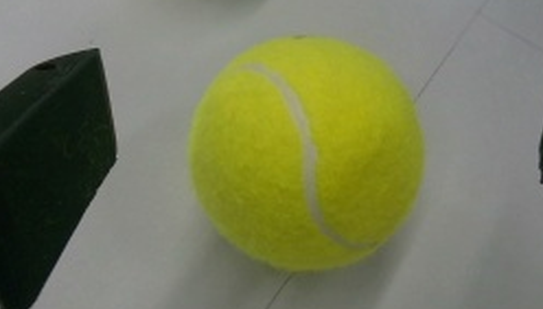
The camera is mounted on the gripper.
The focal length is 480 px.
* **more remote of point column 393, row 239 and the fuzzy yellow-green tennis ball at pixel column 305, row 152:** Point column 393, row 239.
